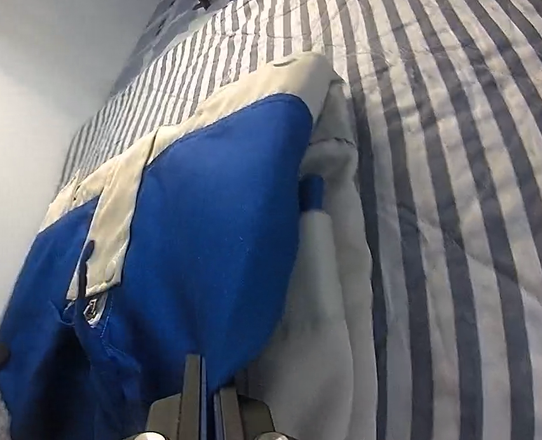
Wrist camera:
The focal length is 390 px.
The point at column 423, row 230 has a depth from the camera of twenty centimetres.
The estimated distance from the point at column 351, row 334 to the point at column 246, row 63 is thirty-three centimetres.
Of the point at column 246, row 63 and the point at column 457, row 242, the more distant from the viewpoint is the point at column 246, row 63.
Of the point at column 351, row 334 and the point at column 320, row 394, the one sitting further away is the point at column 351, row 334.
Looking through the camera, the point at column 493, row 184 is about nineteen centimetres away.
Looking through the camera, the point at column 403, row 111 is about twenty-five centimetres away.
